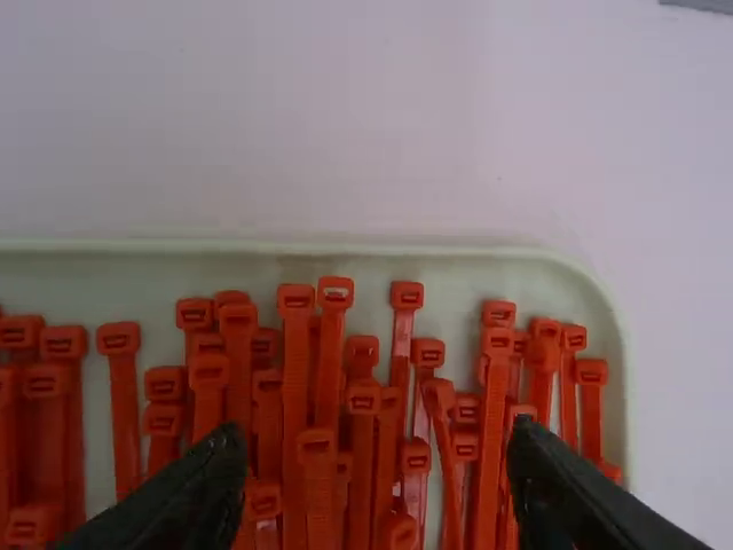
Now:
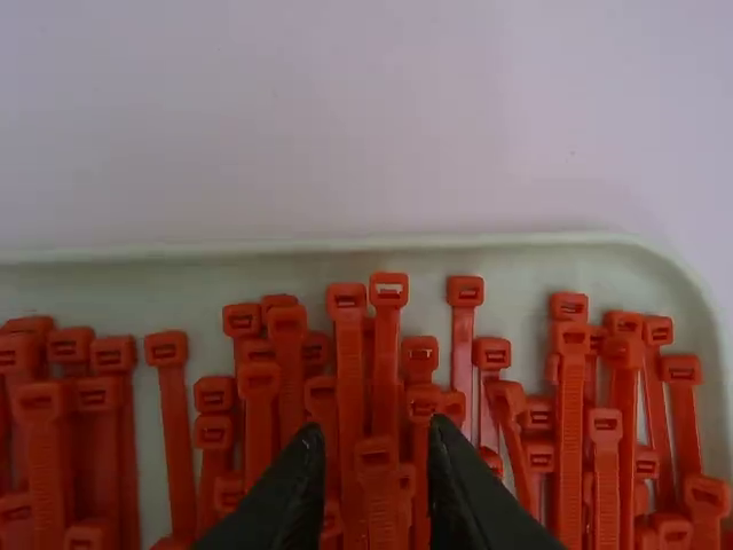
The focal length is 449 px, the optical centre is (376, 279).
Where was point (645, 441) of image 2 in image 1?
[557, 434]
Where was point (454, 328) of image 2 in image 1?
[395, 329]
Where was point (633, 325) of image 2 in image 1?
[553, 332]
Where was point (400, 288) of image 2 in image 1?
[346, 292]
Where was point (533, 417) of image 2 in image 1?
[461, 412]
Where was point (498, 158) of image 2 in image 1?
[444, 174]
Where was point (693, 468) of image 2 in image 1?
[595, 455]
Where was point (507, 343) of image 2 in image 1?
[442, 344]
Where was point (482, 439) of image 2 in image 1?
[415, 430]
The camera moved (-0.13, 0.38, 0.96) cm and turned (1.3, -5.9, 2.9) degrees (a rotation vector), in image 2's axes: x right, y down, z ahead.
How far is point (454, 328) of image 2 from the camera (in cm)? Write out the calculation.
In image 1: (395, 329)
Lens distortion: small
Corrected for the turn = (395, 329) rotated by (-1.3, 5.9, -2.9) degrees = (445, 338)
Disparity in y = 338 − 328 = 10 px
Pixels from centre = 338 − 279 = 59 px
Depth = (focal length × move down − pixels from centre × move ahead) ÷ disparity = (449 × 0.38 − 59 × 0.96) ÷ 10 = (170.62 − 56.64) ÷ 10 = 113.98 ÷ 10 = 11.4 cm
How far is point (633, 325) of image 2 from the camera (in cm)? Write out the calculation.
In image 1: (553, 332)
Lens distortion: small
Corrected for the turn = (553, 332) rotated by (-1.3, 5.9, -2.9) degrees = (612, 334)
Disparity in x = 612 − 633 = -21 px
Pixels from centre = 612 − 376 = 236 px
Depth = (focal length × move right − pixels from centre × move ahead) ÷ disparity = (449 × (-0.13) − 236 × 0.96) ÷ (-21) = (-58.37 − 226.56) ÷ (-21) = -284.93 ÷ (-21) = 13.6 cm
